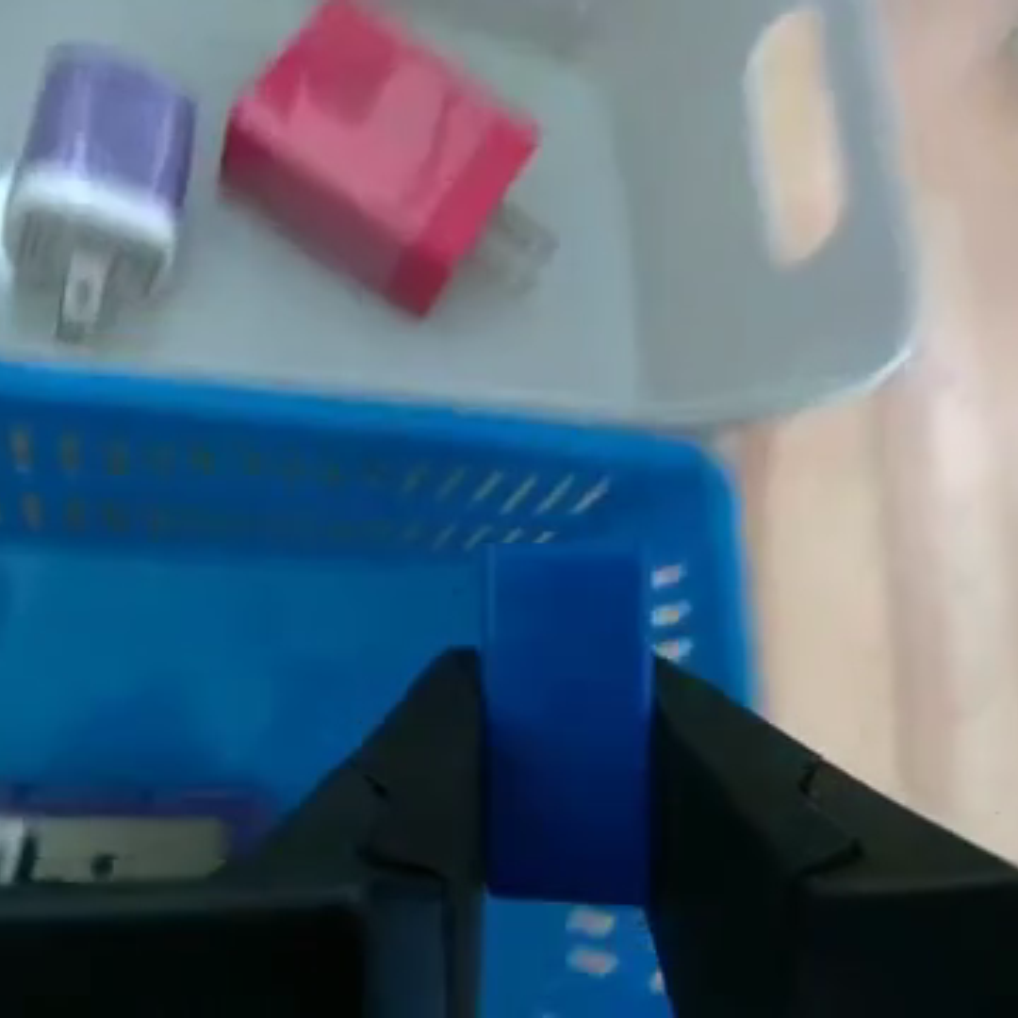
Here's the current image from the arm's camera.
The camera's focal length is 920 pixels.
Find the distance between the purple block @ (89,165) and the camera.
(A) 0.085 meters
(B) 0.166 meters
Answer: (B)
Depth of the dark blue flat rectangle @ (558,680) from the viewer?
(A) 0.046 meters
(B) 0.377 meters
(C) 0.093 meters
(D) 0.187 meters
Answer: (C)
